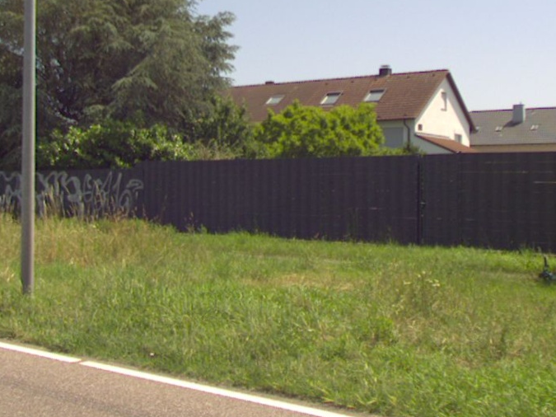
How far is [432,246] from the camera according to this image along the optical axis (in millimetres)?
18643

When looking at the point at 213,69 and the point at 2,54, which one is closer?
the point at 213,69

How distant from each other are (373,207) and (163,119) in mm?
13321

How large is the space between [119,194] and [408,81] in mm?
35957

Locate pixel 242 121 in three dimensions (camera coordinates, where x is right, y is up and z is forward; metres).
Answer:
(-1.39, 3.22, 31.15)

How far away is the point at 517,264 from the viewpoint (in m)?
14.3

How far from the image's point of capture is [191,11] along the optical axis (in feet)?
110

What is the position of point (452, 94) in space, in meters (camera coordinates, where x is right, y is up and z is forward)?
(11.92, 7.73, 57.97)

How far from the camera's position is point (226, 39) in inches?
1325

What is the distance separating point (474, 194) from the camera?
18.0 m

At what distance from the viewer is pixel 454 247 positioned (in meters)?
18.4

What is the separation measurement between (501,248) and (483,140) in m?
64.5

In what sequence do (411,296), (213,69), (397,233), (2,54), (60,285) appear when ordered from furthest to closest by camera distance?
(2,54)
(213,69)
(397,233)
(60,285)
(411,296)

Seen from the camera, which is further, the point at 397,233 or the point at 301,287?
the point at 397,233

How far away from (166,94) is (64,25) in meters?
4.22

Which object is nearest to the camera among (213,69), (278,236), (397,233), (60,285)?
(60,285)

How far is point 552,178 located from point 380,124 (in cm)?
3698

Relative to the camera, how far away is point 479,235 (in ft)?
59.0

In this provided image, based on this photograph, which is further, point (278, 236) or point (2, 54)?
point (2, 54)

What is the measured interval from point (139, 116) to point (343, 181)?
28.1 feet

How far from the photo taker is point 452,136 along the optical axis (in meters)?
58.0

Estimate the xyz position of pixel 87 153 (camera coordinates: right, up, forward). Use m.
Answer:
(-6.24, 1.74, 26.35)

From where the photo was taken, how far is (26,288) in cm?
953
